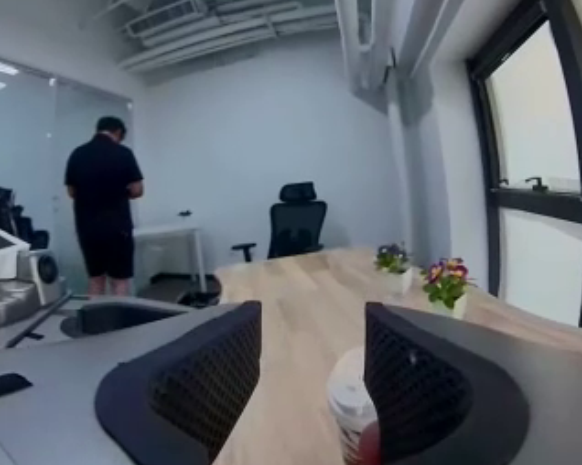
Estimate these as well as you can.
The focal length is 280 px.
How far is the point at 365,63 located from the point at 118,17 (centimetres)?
In the real scene, the point at 365,63 and the point at 118,17 are separated by 320.4 centimetres, point to point.
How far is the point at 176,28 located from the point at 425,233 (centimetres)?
In the real scene, the point at 176,28 and the point at 425,233 are separated by 330.7 centimetres, point to point.
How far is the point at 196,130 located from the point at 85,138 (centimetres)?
In the real scene, the point at 196,130 and the point at 85,138 are separated by 129.2 centimetres, point to point.
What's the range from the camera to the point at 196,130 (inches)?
Measured from the camera, the point at 196,130 is 121.8 inches away.
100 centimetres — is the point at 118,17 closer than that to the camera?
no
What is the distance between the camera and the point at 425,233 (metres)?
The distance between the lens and the point at 425,233 is 2.303 metres.
